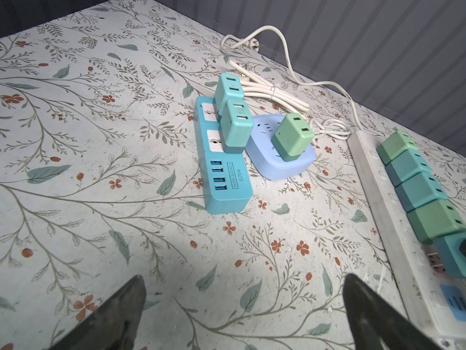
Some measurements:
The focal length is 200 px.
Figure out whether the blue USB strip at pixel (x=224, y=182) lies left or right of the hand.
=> left
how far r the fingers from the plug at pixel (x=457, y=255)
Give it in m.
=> 0.279 m
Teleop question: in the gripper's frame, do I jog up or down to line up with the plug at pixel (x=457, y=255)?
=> down
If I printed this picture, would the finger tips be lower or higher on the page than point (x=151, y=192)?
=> lower
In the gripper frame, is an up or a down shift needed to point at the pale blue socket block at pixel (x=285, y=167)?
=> down
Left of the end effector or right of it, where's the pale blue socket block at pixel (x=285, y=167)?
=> right
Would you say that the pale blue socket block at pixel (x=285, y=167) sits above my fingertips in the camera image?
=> yep
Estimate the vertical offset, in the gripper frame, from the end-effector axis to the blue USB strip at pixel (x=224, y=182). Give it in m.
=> down by 0.021 m
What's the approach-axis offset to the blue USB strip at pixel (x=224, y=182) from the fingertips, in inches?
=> 5.1 in
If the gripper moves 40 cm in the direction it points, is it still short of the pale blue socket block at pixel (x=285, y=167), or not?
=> nope
